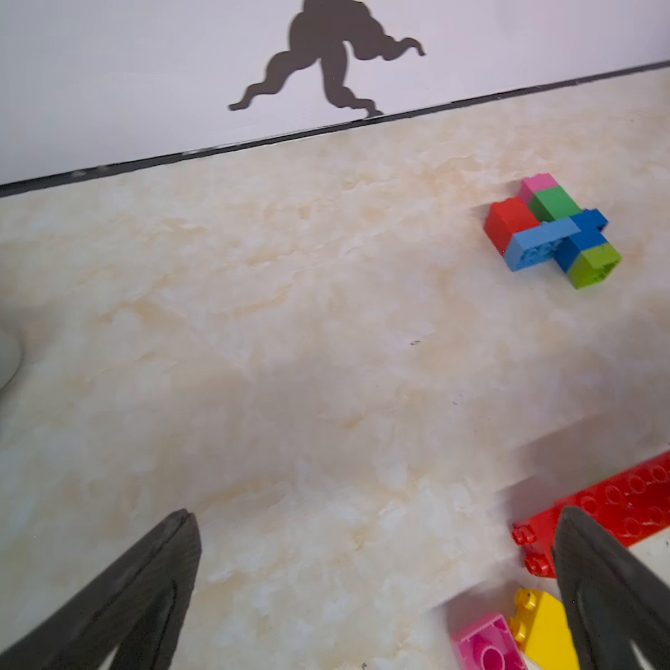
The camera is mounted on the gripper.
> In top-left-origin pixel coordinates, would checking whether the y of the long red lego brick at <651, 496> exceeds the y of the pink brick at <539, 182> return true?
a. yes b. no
a
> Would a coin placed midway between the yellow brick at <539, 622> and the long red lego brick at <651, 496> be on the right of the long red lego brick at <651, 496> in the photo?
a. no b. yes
a
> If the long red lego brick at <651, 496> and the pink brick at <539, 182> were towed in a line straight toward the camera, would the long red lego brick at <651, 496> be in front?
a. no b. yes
b
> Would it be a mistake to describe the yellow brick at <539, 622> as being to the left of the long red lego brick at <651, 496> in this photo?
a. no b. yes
a
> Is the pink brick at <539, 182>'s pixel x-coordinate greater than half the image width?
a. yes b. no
a
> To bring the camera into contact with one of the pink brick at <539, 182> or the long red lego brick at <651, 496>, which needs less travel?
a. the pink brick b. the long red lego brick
b
